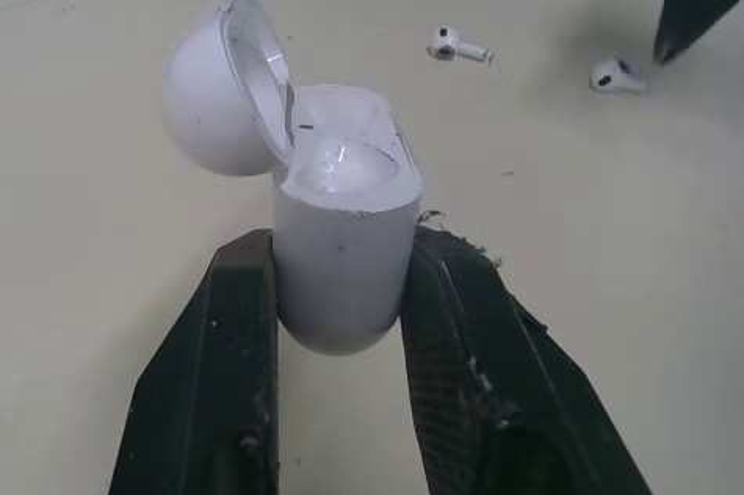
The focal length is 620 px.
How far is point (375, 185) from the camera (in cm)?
8.1
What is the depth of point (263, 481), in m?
0.061
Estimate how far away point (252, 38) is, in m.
0.091
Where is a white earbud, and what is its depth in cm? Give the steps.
Location: (613, 74)
Edge pixels: (591, 75), (635, 75)
Size in the image = 635 - 591 = 44 px
Real size ≈ 2.4 cm
Distance = focal length · real size / size in the image = 620 · 2.4 / 44 = 33.8 cm
